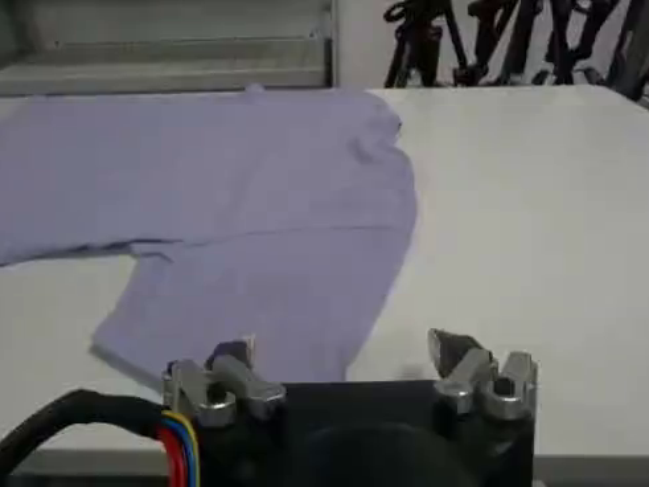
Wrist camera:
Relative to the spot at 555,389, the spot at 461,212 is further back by 0.151 metres.
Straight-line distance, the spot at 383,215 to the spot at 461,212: 0.069 metres.
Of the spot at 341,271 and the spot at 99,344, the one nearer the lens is the spot at 99,344.
